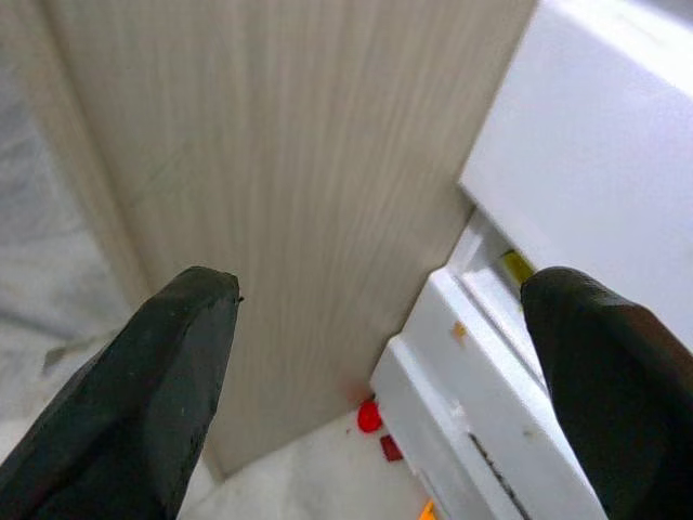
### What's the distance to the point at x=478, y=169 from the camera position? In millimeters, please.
I'd say 320 millimeters.

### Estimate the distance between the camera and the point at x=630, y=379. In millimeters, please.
Maybe 66 millimeters.

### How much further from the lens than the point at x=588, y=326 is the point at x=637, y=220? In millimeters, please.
Depth difference is 160 millimeters.

